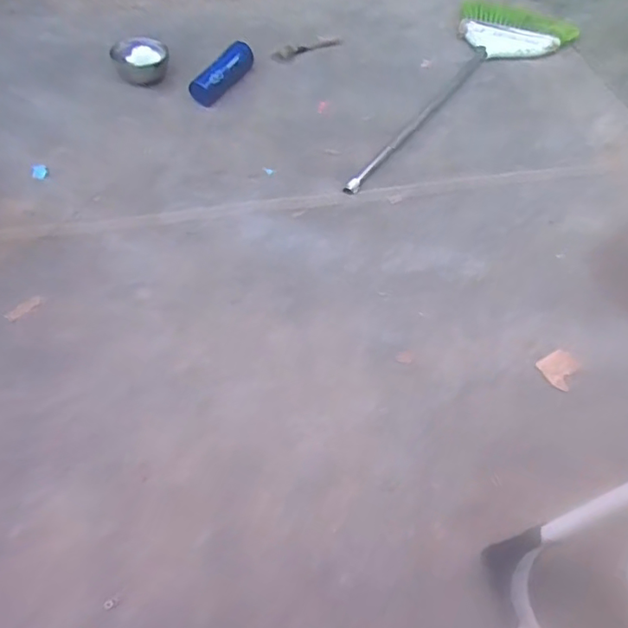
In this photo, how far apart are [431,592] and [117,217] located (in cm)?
76.6

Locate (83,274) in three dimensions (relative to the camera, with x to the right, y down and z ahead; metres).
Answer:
(-0.366, -0.063, 0.893)

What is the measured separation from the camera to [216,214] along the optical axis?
1014 mm

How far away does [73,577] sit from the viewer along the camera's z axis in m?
0.654

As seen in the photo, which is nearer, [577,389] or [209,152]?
[577,389]

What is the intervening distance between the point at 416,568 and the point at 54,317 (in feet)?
2.084

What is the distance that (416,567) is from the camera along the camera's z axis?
0.661m

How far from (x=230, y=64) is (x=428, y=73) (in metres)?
0.428

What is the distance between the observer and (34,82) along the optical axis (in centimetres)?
120.4

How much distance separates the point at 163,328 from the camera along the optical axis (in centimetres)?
84.7

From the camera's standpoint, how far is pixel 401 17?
1375 mm

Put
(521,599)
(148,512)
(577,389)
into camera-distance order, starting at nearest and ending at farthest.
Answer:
(521,599), (148,512), (577,389)

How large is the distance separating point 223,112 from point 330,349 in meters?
0.626

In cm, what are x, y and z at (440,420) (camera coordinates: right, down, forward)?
(17.4, 14.6, 77.0)

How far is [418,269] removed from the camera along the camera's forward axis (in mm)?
932

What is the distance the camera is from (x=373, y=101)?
3.867ft

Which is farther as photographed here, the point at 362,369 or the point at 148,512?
the point at 362,369

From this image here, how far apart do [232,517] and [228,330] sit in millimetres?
284

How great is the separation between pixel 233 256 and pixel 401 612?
1.929ft

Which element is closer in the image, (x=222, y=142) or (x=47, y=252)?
(x=47, y=252)

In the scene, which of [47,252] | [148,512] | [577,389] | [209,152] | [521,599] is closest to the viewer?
[521,599]

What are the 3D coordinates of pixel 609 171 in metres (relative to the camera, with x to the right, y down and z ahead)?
(0.563, -0.271, 1.072)

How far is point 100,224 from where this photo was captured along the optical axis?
0.972 m
